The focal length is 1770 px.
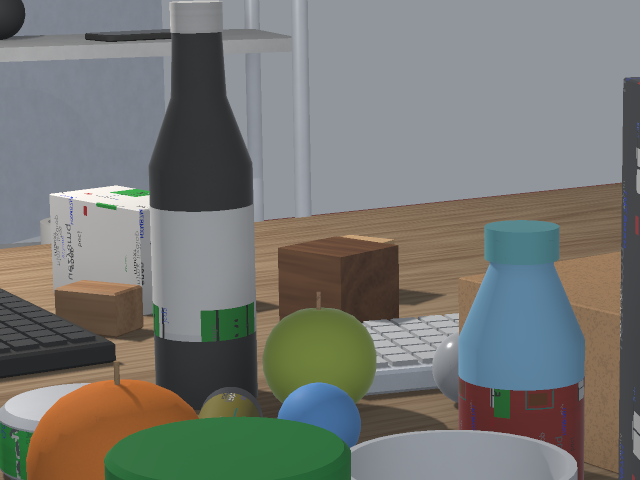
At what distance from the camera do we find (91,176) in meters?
6.013

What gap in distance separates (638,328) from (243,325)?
0.333 m

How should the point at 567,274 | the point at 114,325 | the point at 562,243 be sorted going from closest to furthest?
1. the point at 567,274
2. the point at 114,325
3. the point at 562,243

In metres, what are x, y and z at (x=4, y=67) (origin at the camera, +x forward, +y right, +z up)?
(5.571, -0.993, 0.543)

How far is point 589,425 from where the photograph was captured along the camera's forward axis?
895mm

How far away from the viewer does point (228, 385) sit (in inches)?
40.00

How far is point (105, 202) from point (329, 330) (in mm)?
364

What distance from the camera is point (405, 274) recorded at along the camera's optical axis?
1405 mm

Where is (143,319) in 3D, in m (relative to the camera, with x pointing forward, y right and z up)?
(1.256, -0.125, -0.056)

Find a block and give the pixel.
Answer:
(101, 306)

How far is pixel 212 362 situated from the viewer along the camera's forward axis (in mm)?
1011

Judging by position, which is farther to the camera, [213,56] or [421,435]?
[213,56]

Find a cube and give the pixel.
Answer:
[340, 277]

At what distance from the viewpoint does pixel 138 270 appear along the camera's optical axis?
4.145 feet

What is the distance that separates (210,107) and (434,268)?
466 millimetres

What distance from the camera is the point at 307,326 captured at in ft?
3.209

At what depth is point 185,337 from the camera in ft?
3.310

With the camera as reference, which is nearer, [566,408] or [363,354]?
[566,408]
